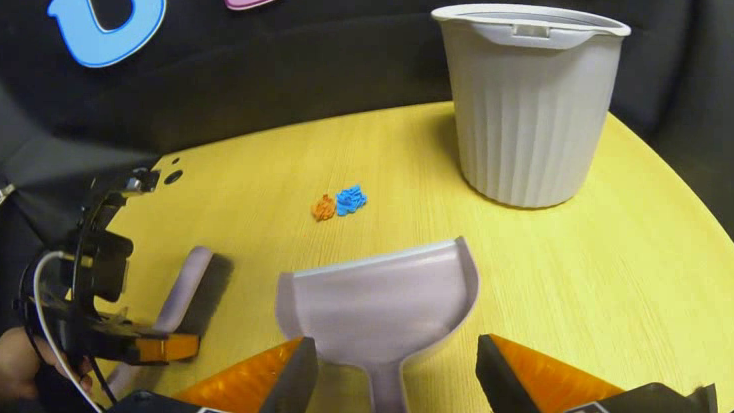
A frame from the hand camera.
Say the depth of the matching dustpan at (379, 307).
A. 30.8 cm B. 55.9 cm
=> A
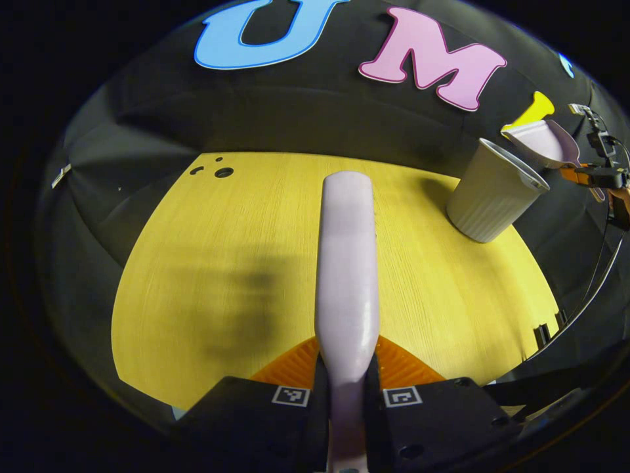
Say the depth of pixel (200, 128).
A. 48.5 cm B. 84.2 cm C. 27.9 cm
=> A
